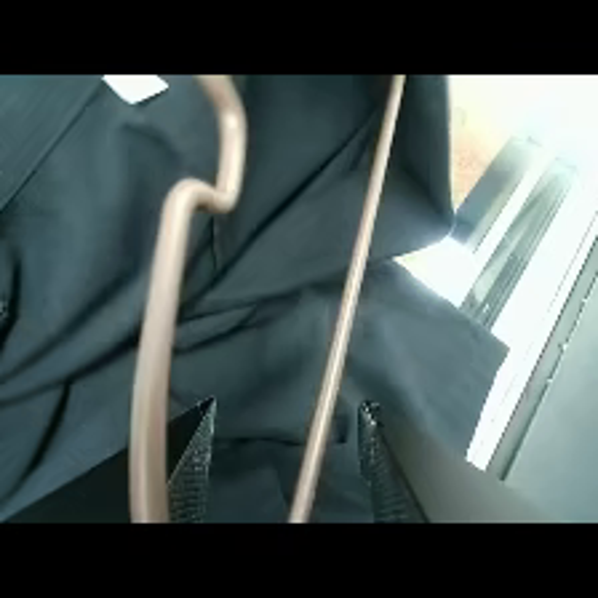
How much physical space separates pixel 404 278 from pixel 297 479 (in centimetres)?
17.3

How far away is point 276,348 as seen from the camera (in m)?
0.380

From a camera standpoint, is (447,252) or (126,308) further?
(447,252)

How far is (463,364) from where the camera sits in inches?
17.22

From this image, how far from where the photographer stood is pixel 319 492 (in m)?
0.353

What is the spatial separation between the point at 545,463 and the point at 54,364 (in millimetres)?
310

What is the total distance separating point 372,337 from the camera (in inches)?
16.66

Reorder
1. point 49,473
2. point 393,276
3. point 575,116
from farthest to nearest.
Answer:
point 575,116 > point 393,276 > point 49,473

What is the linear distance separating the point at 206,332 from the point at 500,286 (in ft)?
0.817

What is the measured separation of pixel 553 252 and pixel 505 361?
0.424 ft

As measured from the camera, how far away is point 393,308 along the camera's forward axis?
44.1 cm

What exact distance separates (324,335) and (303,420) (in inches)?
2.24

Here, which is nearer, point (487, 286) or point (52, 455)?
point (52, 455)

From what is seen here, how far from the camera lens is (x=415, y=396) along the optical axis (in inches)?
15.81

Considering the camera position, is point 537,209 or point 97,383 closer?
point 97,383

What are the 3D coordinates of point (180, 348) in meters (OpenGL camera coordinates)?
(-0.055, -0.022, -0.360)

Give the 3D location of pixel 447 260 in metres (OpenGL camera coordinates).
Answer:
(0.128, 0.038, -0.489)

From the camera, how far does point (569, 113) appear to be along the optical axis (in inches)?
24.96

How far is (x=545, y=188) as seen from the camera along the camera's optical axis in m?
0.567

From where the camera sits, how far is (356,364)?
410 millimetres

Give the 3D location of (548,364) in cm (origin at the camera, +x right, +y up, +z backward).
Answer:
(19.4, -3.9, -46.1)

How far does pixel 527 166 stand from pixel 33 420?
1.538 feet

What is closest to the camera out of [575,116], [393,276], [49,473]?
[49,473]
